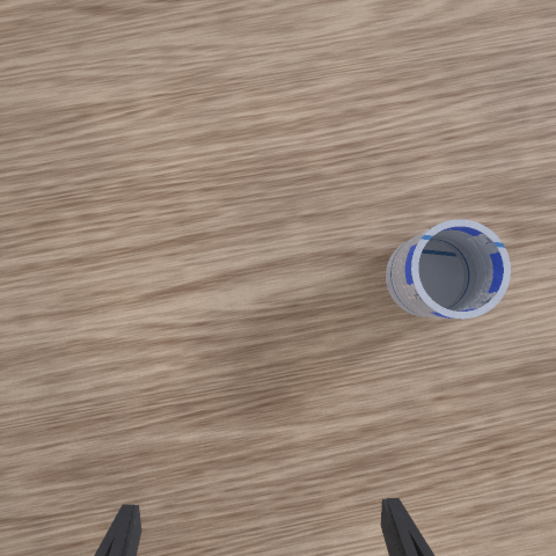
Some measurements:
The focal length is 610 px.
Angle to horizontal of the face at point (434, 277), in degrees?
0 deg

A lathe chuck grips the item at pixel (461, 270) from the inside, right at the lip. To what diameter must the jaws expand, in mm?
29 mm

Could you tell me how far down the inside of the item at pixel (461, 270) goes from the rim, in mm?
33 mm

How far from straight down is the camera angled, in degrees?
6 deg

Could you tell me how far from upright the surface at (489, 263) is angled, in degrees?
1 deg

